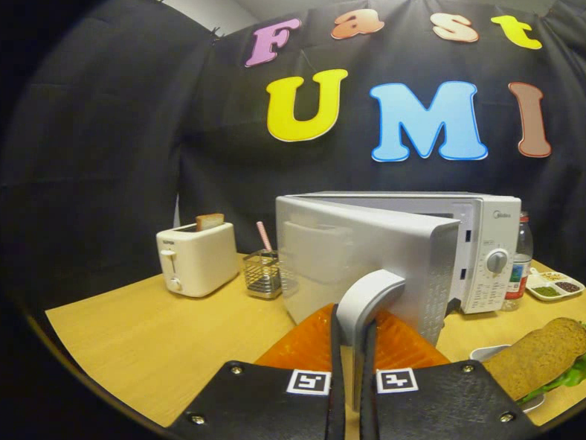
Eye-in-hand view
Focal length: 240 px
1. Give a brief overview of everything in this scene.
A gripper with two black-and-white markers is at the handle of a white microwave whose door is partly open. A toaster with bread in it and a small wire basket are on the left, while a bottle, a divided dish and a sandwich-like item are on the right. Behind them, a dark cloth backdrop carries colourful cut-out letters.
2. I'm trying to figure out how much farther back the point at (489, 122) is than the point at (384, 299). Any idea?
About 0.361 m.
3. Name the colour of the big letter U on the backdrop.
Yellow
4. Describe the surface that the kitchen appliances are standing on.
They are standing on a light wood-coloured tabletop.
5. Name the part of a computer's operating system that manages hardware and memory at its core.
The kernel
